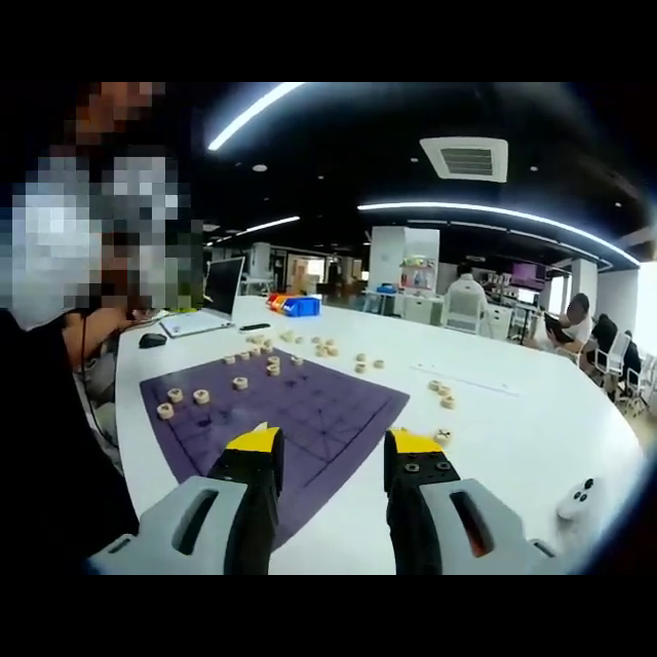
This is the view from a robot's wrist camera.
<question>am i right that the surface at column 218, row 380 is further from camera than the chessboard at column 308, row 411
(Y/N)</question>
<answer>Y</answer>
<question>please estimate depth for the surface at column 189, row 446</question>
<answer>The camera is 7.6 in from the surface at column 189, row 446.</answer>
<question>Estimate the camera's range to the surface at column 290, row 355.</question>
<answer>Around 20.7 in.</answer>
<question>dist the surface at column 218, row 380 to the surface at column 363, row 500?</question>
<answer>Estimated: 13.0 in.</answer>
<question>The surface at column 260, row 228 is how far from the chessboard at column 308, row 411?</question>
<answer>Around 223.8 in, point to point.</answer>
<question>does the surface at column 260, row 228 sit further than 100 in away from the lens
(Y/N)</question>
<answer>Y</answer>
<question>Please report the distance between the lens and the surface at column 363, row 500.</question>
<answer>The camera is 6.4 in from the surface at column 363, row 500.</answer>
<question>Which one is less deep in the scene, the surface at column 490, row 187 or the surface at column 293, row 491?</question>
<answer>That would be the surface at column 293, row 491.</answer>
